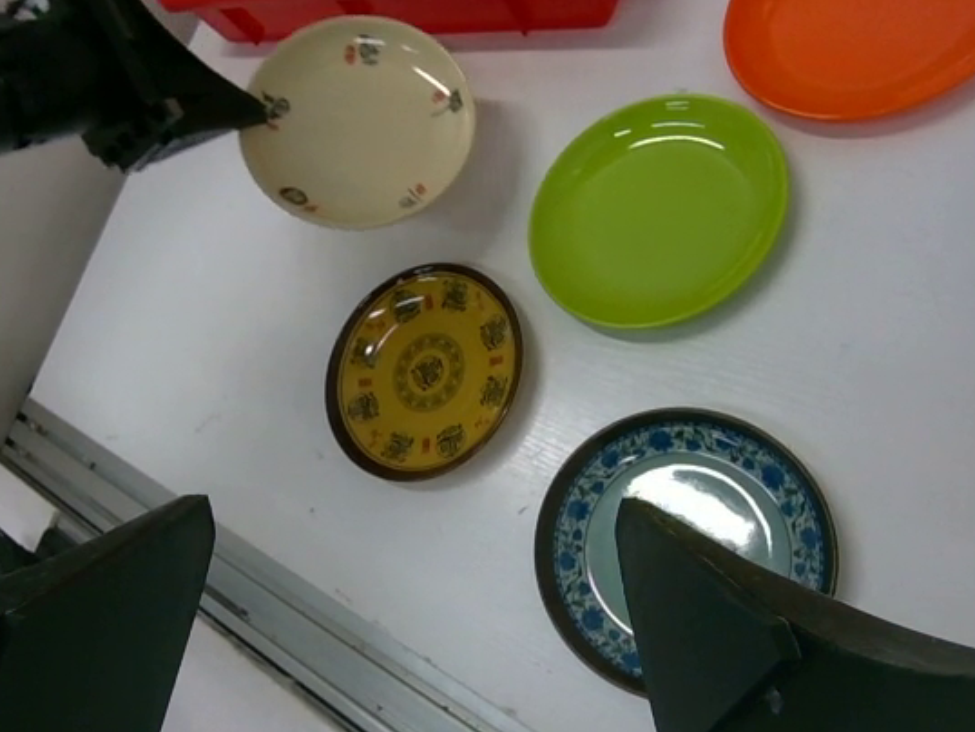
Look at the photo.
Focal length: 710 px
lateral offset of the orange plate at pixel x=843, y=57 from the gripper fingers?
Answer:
The left-right offset of the orange plate at pixel x=843, y=57 with respect to the end effector is 9.0 in right.
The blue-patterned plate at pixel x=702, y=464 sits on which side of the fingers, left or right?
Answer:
Horizontally, the blue-patterned plate at pixel x=702, y=464 is offset from the gripper to the right.
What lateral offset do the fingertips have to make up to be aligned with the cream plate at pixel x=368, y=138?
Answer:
The arm's lateral step to align the jaws with the cream plate at pixel x=368, y=138 is 1.7 in left.
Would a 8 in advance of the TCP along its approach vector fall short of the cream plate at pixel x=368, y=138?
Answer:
Yep
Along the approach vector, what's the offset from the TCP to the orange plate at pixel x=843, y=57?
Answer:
Along the tool axis, the orange plate at pixel x=843, y=57 sits beyond the tool tip by 12.8 in.
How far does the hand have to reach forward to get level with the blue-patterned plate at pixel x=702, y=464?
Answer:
Measured along the approach axis, the fingertips are short of the blue-patterned plate at pixel x=702, y=464 by 5.7 in.
